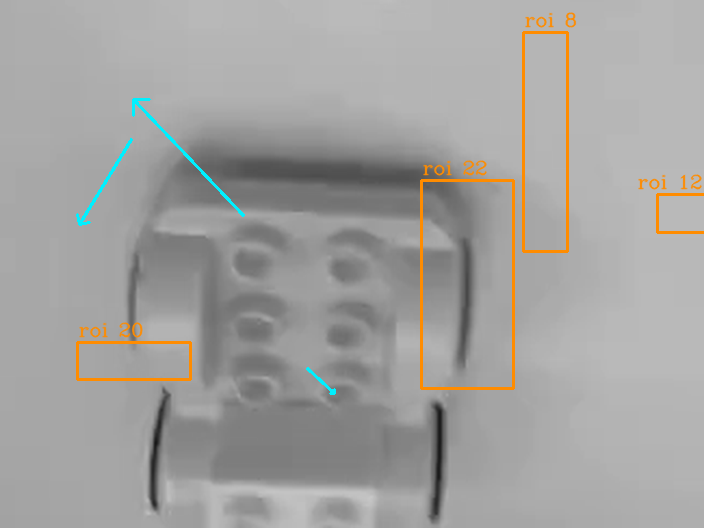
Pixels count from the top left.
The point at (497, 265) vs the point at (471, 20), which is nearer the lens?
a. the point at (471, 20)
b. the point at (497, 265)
a
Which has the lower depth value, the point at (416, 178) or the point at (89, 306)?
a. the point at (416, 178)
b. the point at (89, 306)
a
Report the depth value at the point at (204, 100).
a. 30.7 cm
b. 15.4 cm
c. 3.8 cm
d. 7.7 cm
b
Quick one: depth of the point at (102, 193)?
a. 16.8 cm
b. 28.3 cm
a
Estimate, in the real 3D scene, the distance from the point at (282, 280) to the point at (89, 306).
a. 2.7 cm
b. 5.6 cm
b
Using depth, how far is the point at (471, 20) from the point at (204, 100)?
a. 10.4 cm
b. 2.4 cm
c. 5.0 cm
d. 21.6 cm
c
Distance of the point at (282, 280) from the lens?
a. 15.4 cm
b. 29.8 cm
a
